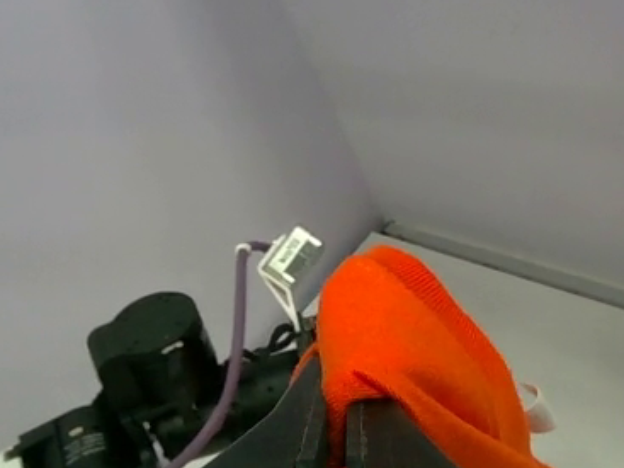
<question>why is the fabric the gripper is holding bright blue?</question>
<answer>it isn't blue, the fabric is bright orange.</answer>
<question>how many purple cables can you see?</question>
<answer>there's one purple cable.</answer>
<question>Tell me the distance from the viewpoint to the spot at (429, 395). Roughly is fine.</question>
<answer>about 124 mm</answer>
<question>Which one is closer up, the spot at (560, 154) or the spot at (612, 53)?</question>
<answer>the spot at (612, 53)</answer>
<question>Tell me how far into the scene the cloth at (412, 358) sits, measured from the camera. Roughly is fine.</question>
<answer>about 124 mm</answer>
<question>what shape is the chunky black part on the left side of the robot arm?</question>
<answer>it's roughly cylindrical, with a rounded top.</answer>
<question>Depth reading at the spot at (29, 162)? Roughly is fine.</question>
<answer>about 743 mm</answer>
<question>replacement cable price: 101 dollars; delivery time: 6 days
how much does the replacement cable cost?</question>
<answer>the replacement cable costs 101 dollars.</answer>
